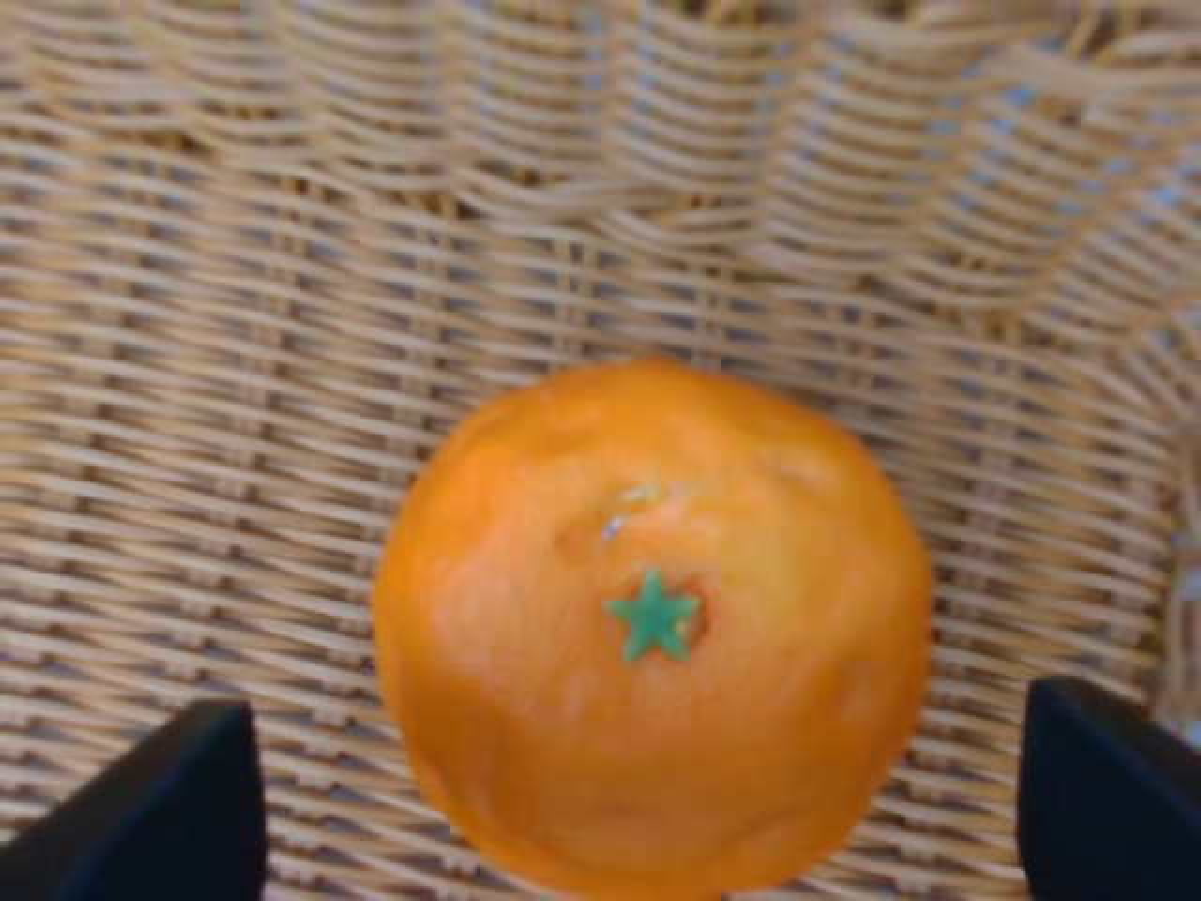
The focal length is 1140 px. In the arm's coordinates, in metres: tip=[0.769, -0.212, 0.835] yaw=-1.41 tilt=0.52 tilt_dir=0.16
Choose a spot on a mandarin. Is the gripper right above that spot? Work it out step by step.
Mandarin: at (657, 629)
Where the gripper would land: (621, 725)
Offset right in the image ≈ 0.005 m
Offset up in the image ≈ 0.011 m
Image right, in the arm's axes = (cos(yaw), sin(yaw)) = (cos(-1.41), sin(-1.41)) = (0.160, -0.987)
Image up, in the arm's axes = (-sin(yaw), cos(yaw)) = (0.987, 0.160)
Move = offset right × image right + offset up × image up = 0.005 × (0.160, -0.987) + 0.011 × (0.987, 0.160) = (0.012, -0.003) m
Goal = tip + move = (0.769, -0.212) + (0.012, -0.003) = (0.781, -0.215) m
Distance to move = √(0.012² + (-0.003)²) = 0.012 m
Lined up (within 0.02 m)? 0.012 < 0.02, so yes
